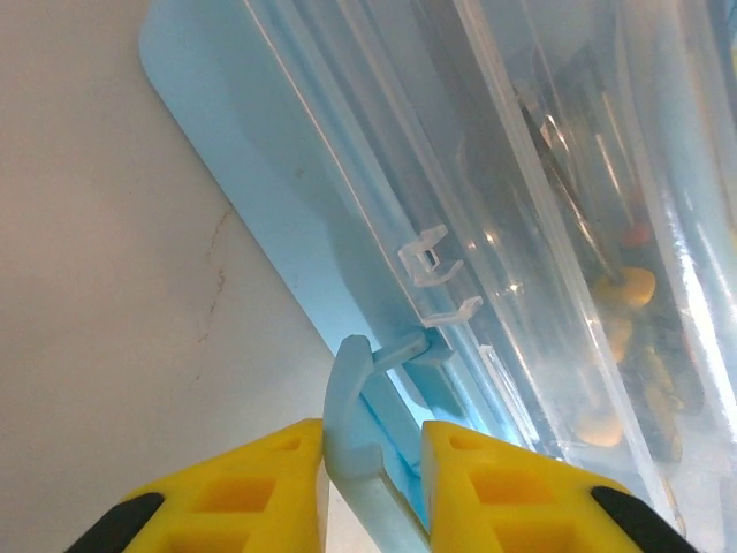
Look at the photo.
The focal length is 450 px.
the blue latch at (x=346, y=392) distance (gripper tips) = 12 mm
